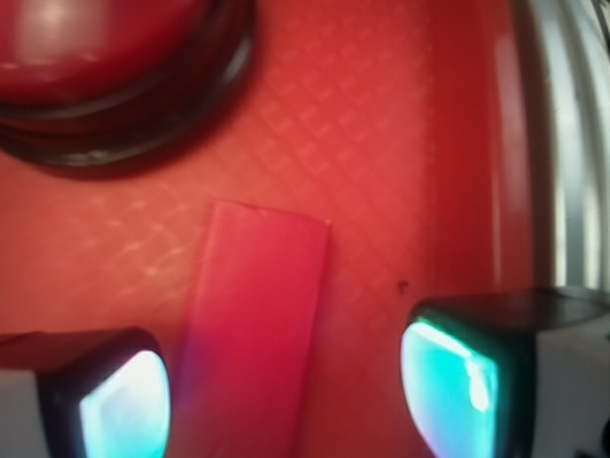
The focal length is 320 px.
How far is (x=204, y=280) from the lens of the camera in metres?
0.09

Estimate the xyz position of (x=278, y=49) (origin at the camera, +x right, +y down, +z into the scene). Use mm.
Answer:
(-8, -59, 104)

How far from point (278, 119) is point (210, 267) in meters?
0.05

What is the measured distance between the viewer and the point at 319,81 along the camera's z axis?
0.341 feet

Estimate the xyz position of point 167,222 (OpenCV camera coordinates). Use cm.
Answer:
(-4.1, -0.2, 9.3)

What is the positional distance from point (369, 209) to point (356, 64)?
0.05 metres

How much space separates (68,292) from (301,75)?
9.8cm

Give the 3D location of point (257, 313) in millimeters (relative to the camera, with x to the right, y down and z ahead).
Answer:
(-13, 23, 87)

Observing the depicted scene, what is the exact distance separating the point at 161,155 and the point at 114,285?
0.04 meters

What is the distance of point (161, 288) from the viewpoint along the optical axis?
90 mm

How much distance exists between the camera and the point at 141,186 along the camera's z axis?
0.09 m

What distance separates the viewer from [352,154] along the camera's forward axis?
0.10 meters

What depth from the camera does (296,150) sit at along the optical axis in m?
0.10

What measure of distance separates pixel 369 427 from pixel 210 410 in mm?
46

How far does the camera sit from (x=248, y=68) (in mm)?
101

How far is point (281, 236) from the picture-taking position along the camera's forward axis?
0.09 meters

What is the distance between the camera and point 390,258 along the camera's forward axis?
3.92 inches

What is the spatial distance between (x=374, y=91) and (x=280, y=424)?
106mm
